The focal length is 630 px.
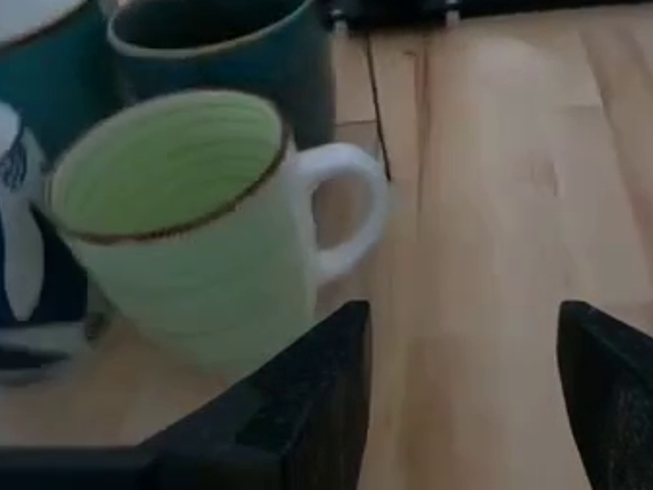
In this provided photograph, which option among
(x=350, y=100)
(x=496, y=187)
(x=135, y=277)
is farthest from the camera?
(x=350, y=100)

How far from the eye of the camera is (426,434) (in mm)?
284

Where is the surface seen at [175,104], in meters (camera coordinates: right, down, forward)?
(-0.059, -0.056, 0.259)

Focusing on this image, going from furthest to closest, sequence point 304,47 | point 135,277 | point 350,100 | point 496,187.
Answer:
point 350,100 → point 496,187 → point 304,47 → point 135,277

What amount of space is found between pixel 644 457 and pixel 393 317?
0.270 m

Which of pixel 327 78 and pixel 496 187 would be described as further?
pixel 496 187

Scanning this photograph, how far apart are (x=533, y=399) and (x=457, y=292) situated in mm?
80

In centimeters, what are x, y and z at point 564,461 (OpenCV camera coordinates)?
(10.2, 9.3, 26.0)

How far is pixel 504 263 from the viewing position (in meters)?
0.355

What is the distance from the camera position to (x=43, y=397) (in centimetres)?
31.6

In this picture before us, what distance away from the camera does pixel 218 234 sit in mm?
211

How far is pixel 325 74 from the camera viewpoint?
0.325 metres

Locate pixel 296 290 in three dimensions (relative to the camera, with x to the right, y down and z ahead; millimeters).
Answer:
(-11, 18, 256)

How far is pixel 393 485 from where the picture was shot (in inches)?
10.60

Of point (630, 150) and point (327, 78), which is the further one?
point (630, 150)

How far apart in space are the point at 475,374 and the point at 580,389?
0.710 ft

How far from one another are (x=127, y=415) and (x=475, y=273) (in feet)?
0.628

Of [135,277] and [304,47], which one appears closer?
[135,277]

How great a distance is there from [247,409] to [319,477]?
1.1 centimetres

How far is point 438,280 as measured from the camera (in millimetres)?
355

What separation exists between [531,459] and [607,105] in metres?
0.297

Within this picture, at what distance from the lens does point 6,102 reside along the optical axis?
1.044 ft

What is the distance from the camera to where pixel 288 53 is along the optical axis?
292 millimetres
